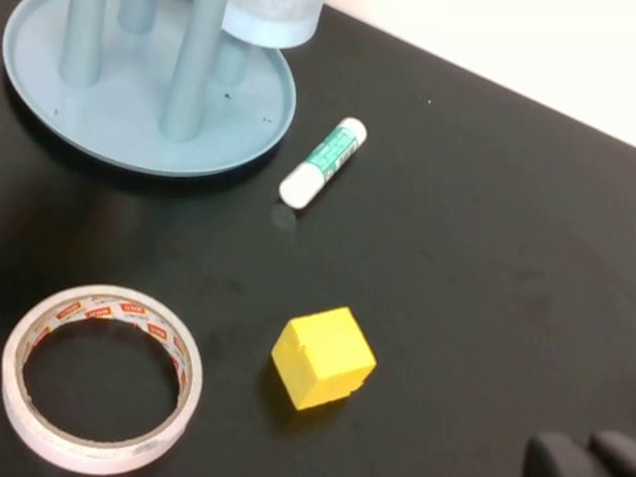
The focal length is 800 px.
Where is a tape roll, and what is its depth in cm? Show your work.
Location: (66, 451)
Opposite edges: (3, 380), (201, 380)
Apparent size = 201 - 3 = 198 px
Real size: about 8.8 cm
Depth = focal length * real size / apparent size = 800 * 8.8 / 198 = 35.6 cm
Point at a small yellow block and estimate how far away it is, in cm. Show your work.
Location: (324, 360)
Opposite edges: (280, 376), (364, 336)
Apparent size = sqrt((364 - 280)^2 + (376 - 336)^2) = 93 px
Real size: about 4.7 cm
Depth = focal length * real size / apparent size = 800 * 4.7 / 93 = 40.4 cm
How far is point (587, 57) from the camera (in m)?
0.58
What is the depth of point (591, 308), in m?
0.50
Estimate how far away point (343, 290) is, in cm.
45.3
